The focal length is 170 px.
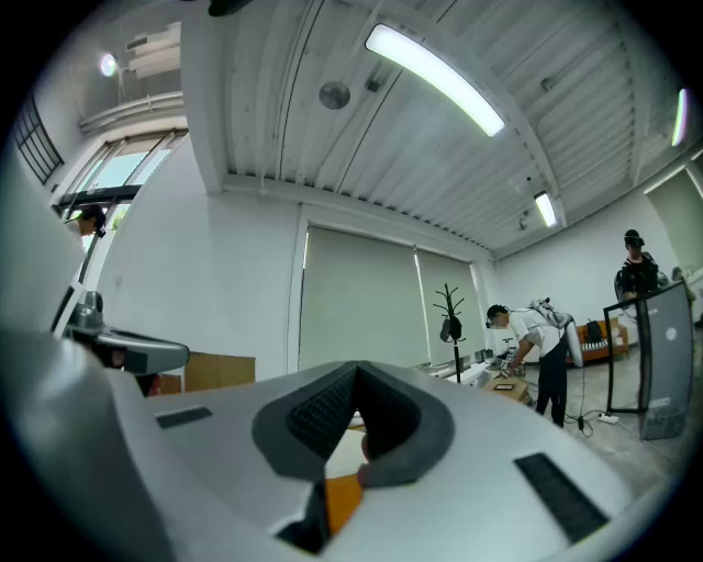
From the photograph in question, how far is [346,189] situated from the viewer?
1936 mm

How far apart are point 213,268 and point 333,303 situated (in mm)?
1264

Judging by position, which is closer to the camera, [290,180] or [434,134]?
[434,134]

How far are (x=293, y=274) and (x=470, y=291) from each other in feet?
10.939

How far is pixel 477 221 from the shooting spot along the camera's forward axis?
2.498 meters

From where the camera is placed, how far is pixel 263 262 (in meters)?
1.479

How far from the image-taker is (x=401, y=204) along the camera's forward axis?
7.287ft

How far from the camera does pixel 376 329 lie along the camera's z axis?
1.934m

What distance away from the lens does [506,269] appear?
317.1cm

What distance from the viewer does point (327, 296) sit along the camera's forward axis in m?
1.830

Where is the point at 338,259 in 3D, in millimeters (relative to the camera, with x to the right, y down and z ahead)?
(-225, -269, 2036)

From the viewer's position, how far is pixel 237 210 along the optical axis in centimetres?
151.2

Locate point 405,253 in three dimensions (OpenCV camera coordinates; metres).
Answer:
(0.777, -0.450, 2.561)

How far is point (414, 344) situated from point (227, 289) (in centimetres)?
224.2

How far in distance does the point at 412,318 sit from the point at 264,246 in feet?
6.669

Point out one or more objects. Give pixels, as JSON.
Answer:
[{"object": "cushion", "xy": [344, 501]}]

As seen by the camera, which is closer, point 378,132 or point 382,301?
point 378,132

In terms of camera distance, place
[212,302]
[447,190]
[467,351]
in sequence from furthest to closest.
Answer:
[467,351] → [447,190] → [212,302]
